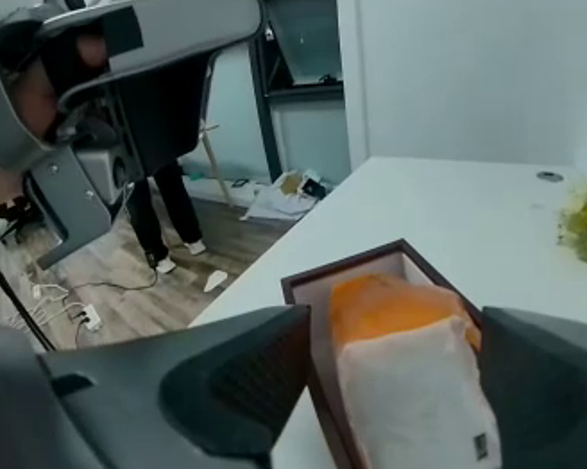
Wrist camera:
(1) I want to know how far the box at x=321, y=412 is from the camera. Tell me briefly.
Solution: Depth: 6.1 in.
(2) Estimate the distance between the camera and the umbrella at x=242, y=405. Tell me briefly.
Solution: This photo doesn't show any umbrella.
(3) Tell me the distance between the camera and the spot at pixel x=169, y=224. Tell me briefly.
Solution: Estimated at 90.0 in.
